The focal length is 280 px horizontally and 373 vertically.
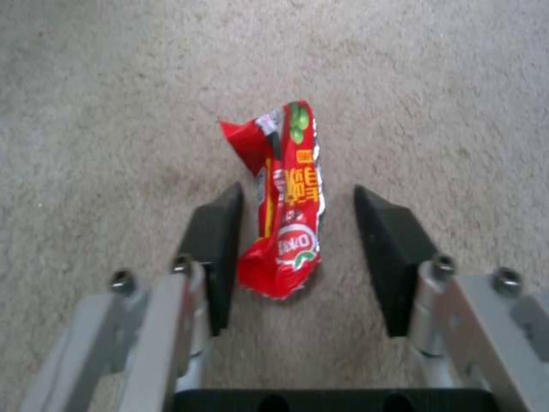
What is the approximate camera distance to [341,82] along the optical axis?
160 millimetres

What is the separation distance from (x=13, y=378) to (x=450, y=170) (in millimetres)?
216

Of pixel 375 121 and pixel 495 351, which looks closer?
pixel 495 351

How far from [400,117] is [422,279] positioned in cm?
9.8

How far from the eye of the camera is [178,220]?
0.133 m

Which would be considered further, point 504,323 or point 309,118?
point 309,118

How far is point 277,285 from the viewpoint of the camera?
0.107m

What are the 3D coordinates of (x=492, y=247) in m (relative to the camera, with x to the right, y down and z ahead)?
(0.112, 0.015, 0.142)

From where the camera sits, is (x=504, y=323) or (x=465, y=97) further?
(x=465, y=97)

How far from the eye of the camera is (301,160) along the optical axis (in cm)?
12.4

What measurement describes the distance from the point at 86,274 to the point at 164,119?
6.7cm

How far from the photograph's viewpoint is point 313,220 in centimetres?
11.7

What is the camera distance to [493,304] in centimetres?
6.7

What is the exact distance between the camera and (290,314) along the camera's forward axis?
12.7 centimetres

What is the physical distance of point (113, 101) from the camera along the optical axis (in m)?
0.147

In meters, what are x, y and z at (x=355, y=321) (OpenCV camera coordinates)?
(0.037, 0.039, 0.128)

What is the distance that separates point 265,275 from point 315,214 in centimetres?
2.9

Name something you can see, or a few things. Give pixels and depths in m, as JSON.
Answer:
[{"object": "red wrapper", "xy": [286, 217], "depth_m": 0.115}]
